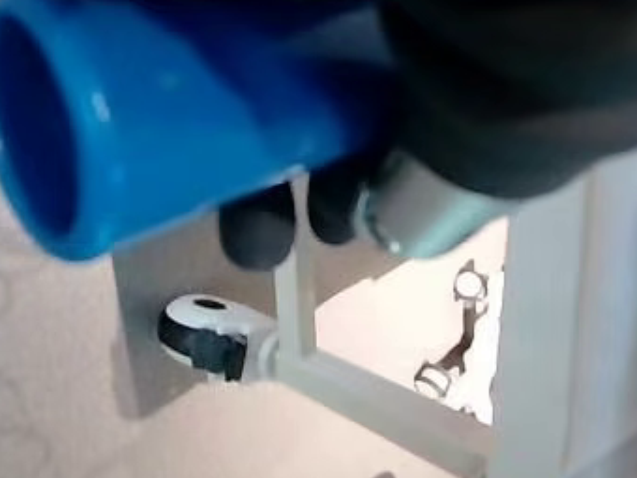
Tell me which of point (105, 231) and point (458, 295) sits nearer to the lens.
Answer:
Point (105, 231).
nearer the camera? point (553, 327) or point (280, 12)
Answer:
Point (280, 12).
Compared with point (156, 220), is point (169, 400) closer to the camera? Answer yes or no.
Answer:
No.
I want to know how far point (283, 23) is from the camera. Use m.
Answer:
Around 0.097 m.
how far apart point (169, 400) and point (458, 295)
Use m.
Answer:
Around 0.758 m.
